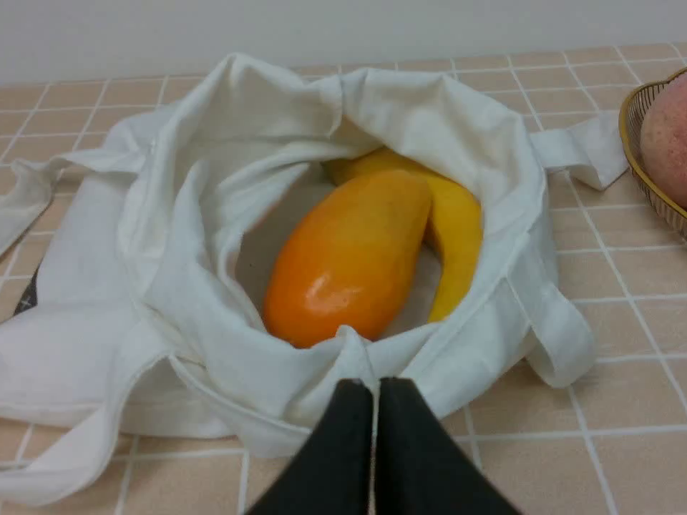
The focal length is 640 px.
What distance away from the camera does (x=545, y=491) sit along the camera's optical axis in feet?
0.830

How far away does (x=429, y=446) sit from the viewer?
0.292 feet

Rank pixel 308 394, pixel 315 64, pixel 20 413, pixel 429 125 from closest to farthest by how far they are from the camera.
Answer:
1. pixel 308 394
2. pixel 20 413
3. pixel 429 125
4. pixel 315 64

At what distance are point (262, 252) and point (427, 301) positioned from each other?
0.296ft

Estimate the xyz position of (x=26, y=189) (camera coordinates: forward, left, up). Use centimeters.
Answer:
(40.3, 19.3, 4.1)

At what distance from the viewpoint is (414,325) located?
0.312 metres

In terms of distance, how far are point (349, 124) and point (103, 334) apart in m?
0.160

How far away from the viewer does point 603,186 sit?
407 mm

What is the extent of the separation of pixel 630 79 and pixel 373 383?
1.412 feet

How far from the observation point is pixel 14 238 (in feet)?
1.262

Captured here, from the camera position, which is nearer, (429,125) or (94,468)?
(94,468)

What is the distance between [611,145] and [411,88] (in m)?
0.186

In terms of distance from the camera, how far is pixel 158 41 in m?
0.535

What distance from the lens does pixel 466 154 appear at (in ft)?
1.065

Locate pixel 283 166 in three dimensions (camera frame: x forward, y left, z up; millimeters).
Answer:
(355, 33, 50)

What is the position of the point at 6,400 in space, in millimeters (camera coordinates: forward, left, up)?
(272, 139, -60)

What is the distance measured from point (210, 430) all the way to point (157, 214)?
0.095 m

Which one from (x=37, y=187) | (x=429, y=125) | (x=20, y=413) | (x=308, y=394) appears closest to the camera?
(x=308, y=394)

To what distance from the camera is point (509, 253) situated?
24.2 centimetres

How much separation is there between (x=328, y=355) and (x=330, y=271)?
5.7cm

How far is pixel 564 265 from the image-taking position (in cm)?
35.6

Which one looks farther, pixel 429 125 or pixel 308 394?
pixel 429 125
